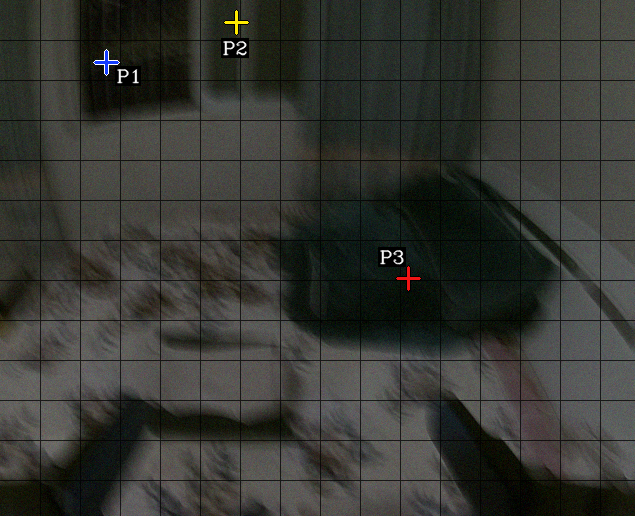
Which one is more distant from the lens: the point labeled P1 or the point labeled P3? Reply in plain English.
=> Ranking the point labeled P1 and the point labeled P3 by depth, the farther comes out as the point labeled P1.
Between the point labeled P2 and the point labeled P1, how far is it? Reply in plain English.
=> distance from the point labeled P1 to the point labeled P2 is roughly 0.82m
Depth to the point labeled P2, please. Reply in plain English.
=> The point labeled P2 sits 1.41m from the camera.
